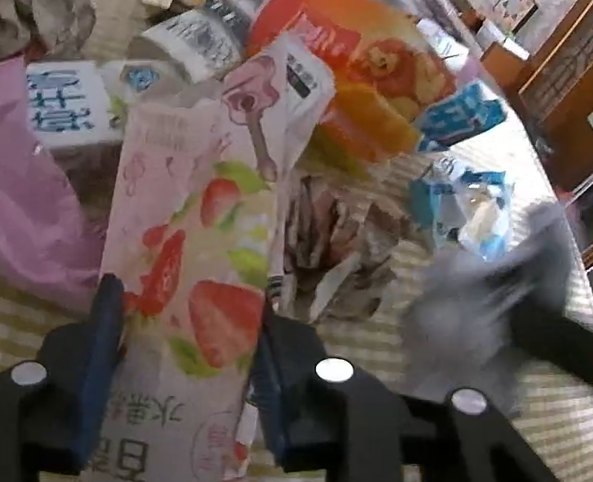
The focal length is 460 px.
<question>Which is the closer of the two, the point at (532, 80) or the point at (334, 15)?</question>
<answer>the point at (334, 15)</answer>
<question>Along the camera's depth axis, how much farther is the point at (508, 9) than the point at (319, 47)?</question>
<answer>about 2.372 metres</answer>
<question>Estimate how far from the lens the point at (348, 67) is.</question>
<answer>about 0.195 metres</answer>
<question>The point at (319, 47) and the point at (365, 61): distance?</question>
<answer>about 0.022 metres</answer>
<question>Distance of the point at (317, 241) from the lens?</question>
<answer>about 0.173 metres</answer>
<question>What's the camera depth reading for the point at (365, 61)?</question>
<answer>about 0.196 metres</answer>
<question>Length of the straight line joining the point at (348, 67) and the point at (532, 80)?</question>
<answer>about 2.766 metres</answer>
